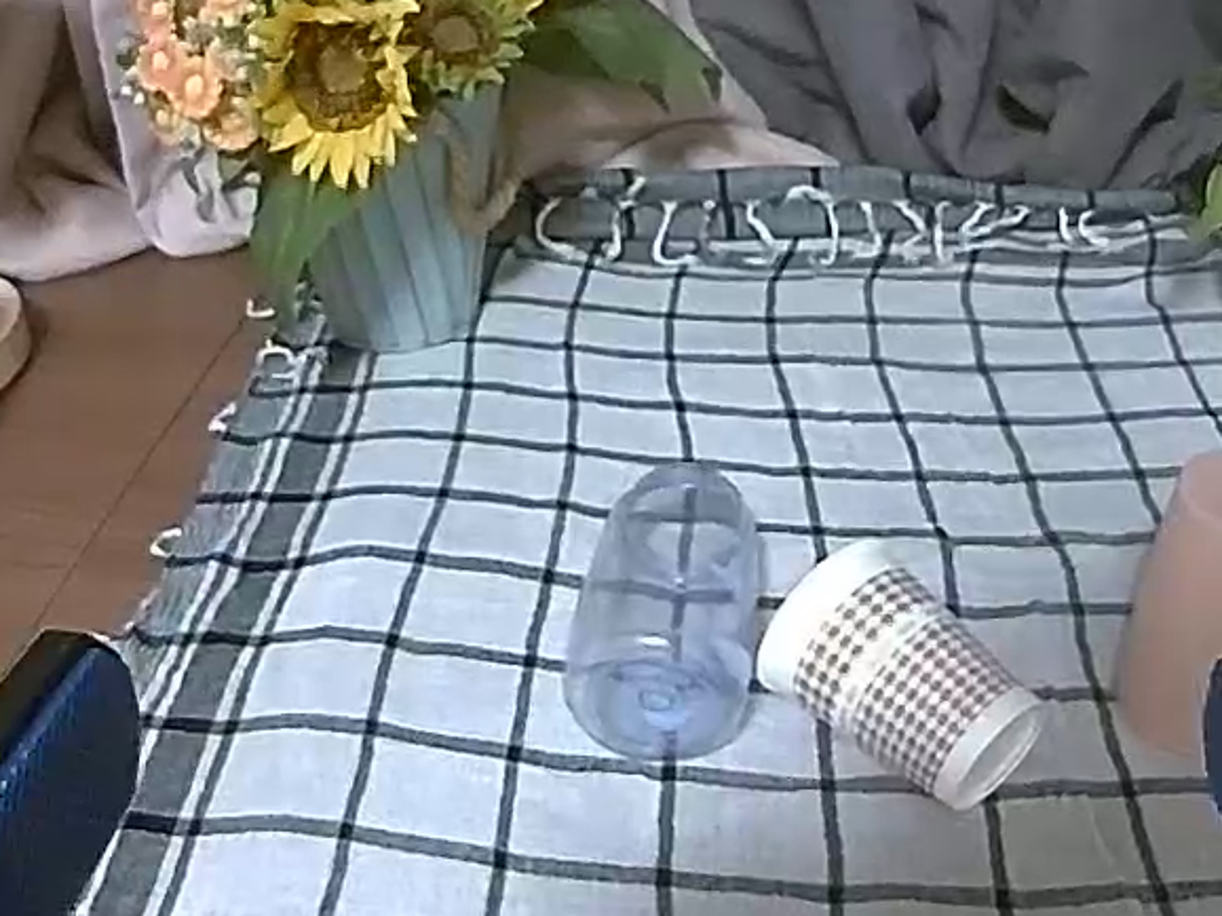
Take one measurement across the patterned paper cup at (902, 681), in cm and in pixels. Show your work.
Real span ≈ 6.0 cm
Edge pixels: (846, 739), (959, 623)
Span in pixels = √((959 - 846)² + (739 - 623)²) = 162 px
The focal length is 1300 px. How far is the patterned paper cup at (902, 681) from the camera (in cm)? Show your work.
Distance from the camera = focal length · real span / span in pixels = 1300 · 6.0 / 162 = 48.1 cm
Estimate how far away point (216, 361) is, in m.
0.768
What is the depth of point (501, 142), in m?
0.760
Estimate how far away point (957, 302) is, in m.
0.803
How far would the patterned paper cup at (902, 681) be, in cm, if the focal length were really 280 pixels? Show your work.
Distance from the camera = focal length · real span / span in pixels = 280 · 6.0 / 162 = 10.4 cm
